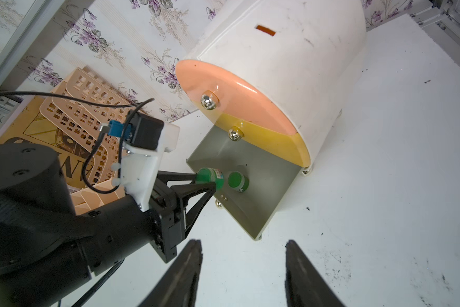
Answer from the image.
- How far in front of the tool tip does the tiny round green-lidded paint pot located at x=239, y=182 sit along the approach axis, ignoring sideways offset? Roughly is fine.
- The tiny round green-lidded paint pot located at x=239, y=182 is 22 cm ahead.
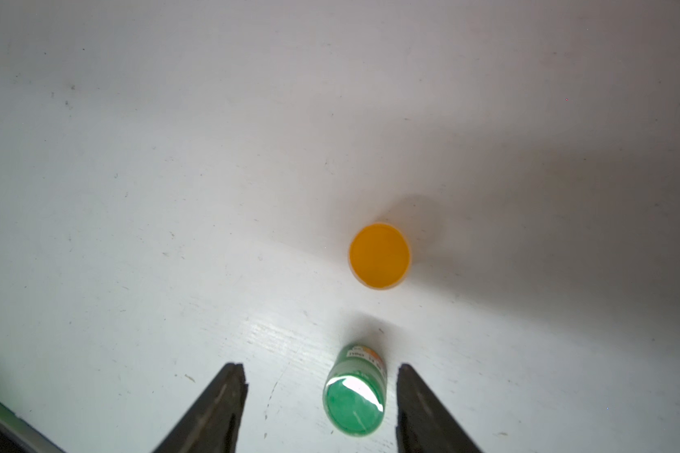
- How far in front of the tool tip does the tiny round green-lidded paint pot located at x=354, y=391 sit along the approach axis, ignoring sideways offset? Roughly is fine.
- The tiny round green-lidded paint pot located at x=354, y=391 is 3 cm ahead.
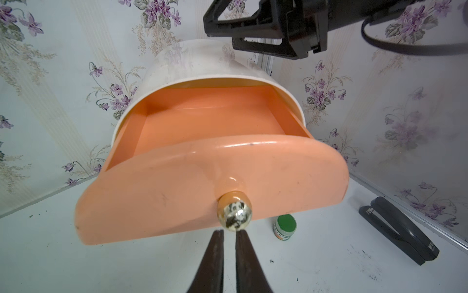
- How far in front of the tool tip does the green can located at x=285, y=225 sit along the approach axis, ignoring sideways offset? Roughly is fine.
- The green can located at x=285, y=225 is 13 cm ahead.
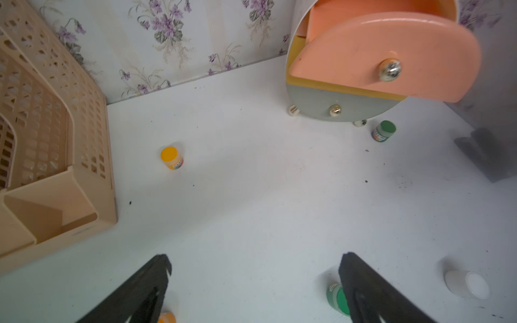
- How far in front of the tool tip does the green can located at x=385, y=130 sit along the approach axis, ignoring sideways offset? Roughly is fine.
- The green can located at x=385, y=130 is 31 cm ahead.
